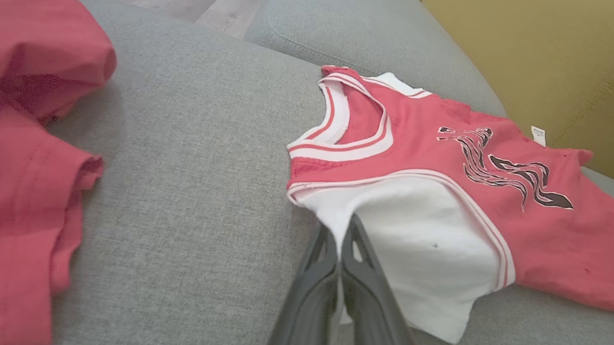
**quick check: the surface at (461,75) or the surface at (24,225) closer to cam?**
The surface at (24,225).

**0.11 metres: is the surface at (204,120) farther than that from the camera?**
Yes.

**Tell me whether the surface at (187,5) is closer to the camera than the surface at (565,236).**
No.

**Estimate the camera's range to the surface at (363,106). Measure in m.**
0.307 metres.

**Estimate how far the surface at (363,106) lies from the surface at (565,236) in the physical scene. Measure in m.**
0.216 metres.

